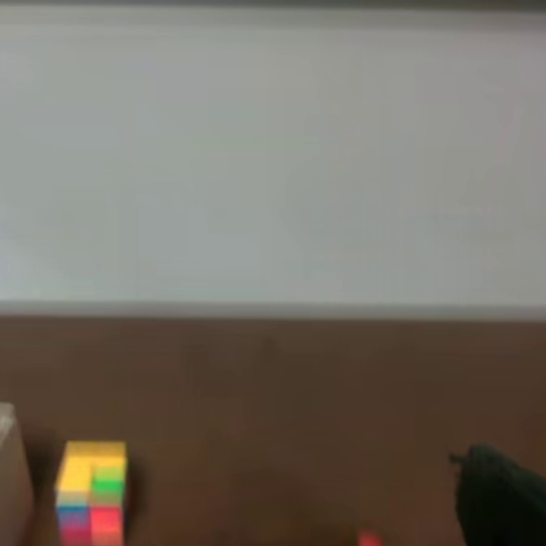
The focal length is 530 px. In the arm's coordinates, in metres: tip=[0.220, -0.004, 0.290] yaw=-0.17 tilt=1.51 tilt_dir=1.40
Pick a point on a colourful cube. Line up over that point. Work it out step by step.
Colourful cube: pixel (89, 480)
Spot straight below the gripper: below the image
Gap right in the image ≈ -0.097 m
Gap up in the image ≈ 0.220 m
Image right, in the arm's axes = (cos(yaw), sin(yaw)) = (cos(-0.17), sin(-0.17)) = (0.986, -0.169)
Image up, in the arm's axes = (-sin(yaw), cos(yaw)) = (0.169, 0.986)
Move = gap right × image right + gap up × image up = -0.097 × (0.986, -0.169) + 0.220 × (0.169, 0.986) = (-0.058, 0.233) m
Target = tip + move = (0.220, -0.004) + (-0.058, 0.233) = (0.162, 0.229) m
Distance to move = √((-0.058)² + 0.233²) = 0.240 m
Lined up already (within 0.02 m)? 0.240 ≥ 0.02, so no
